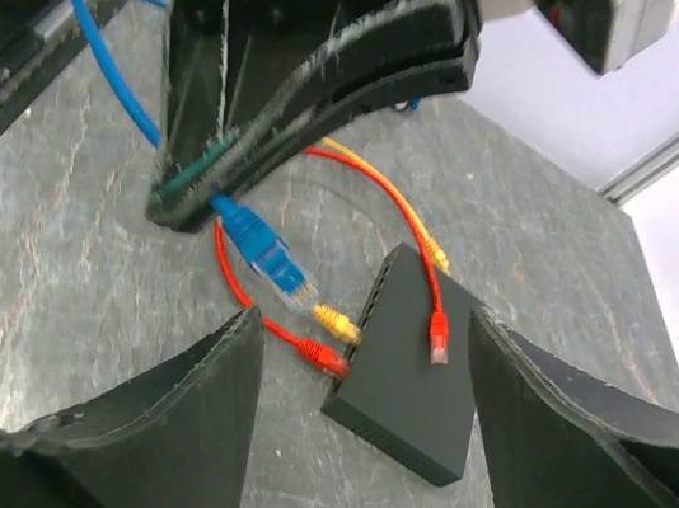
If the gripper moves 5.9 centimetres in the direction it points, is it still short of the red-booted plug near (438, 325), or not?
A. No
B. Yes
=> B.
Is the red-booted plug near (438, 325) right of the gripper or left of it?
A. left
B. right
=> B.
